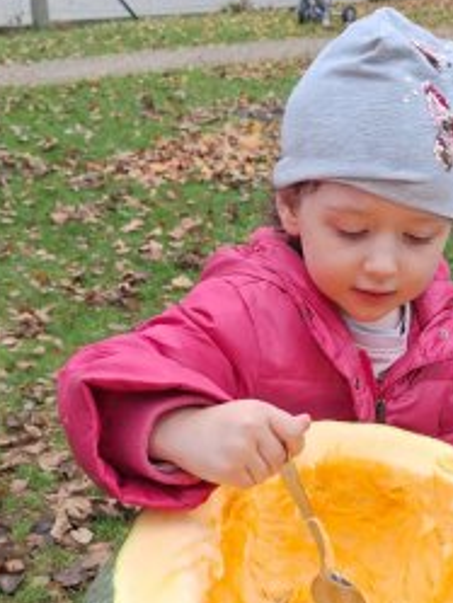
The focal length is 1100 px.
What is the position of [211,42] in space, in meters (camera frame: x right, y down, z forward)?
(-0.16, -3.30, 14.93)

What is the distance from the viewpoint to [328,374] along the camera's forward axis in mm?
2010

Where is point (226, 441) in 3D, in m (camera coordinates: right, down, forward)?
(0.00, 0.19, 1.52)

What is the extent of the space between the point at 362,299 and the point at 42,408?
10.1 feet

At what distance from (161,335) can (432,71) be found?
613mm

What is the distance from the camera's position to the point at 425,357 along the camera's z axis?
2.12m

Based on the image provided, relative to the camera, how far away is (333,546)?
2001 mm

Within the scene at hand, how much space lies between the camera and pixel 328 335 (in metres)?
1.95

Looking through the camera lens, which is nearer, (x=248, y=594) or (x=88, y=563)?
(x=248, y=594)

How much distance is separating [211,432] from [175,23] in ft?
53.5

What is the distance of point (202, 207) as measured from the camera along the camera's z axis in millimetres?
7300

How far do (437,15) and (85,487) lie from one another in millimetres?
14299

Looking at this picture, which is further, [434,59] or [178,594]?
[434,59]

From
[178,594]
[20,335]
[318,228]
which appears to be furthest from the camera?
[20,335]

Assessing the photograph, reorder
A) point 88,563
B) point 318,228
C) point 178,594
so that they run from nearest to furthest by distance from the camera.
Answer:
point 178,594 < point 318,228 < point 88,563

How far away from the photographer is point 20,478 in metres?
4.21

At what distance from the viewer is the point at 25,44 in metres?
14.6

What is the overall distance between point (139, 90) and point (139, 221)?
4.37 m

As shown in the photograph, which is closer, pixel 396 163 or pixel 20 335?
pixel 396 163

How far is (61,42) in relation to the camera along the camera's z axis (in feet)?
48.8

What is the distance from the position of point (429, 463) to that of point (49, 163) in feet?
22.6

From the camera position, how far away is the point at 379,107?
175 centimetres

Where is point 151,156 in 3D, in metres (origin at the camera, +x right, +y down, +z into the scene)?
(-0.55, -1.08, 8.66)
